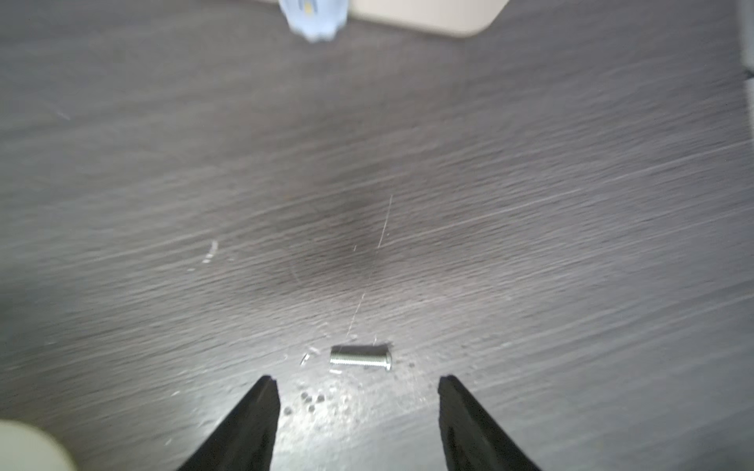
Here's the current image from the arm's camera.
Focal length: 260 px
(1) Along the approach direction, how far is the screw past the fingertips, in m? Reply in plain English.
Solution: 0.037 meters ahead.
